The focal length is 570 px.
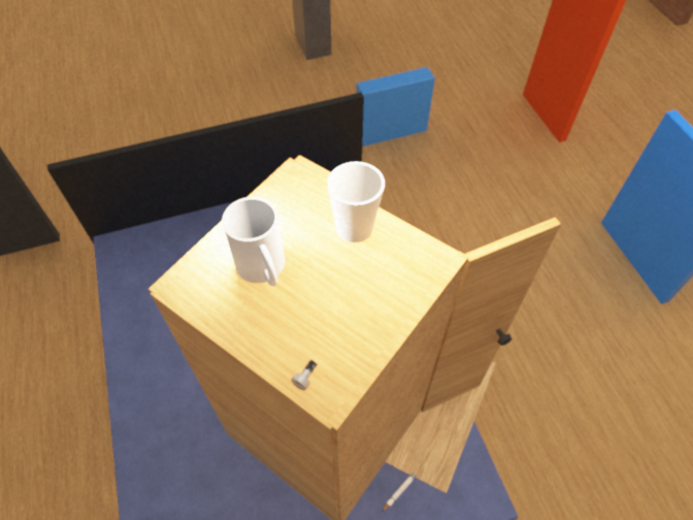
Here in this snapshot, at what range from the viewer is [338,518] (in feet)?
3.757

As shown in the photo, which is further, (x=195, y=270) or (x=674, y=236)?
(x=674, y=236)

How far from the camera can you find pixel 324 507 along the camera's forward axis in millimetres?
1137

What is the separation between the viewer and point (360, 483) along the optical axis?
110.3 centimetres

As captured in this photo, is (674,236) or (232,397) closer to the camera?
(232,397)

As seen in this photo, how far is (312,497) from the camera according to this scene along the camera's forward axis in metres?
1.147

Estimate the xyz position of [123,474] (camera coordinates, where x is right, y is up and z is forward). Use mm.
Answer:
(-493, -473, 1248)

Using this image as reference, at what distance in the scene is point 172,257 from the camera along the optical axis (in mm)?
1575

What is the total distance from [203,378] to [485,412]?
52.32 inches

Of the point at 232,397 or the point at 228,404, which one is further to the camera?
the point at 228,404

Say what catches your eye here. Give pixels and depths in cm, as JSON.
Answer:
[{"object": "bolt", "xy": [304, 376], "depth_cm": 69.8}, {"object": "mug", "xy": [255, 251], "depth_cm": 73.0}, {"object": "cup", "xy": [355, 190], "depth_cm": 82.0}]

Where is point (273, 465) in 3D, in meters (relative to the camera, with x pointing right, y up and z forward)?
(-0.151, -0.426, 1.182)

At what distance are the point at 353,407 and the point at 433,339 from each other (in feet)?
0.952

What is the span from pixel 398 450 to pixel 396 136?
1831 mm

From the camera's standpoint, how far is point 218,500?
3.996ft

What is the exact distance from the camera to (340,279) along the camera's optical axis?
79.7 centimetres

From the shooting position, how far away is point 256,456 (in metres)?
1.252

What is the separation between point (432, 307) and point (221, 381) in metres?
0.358
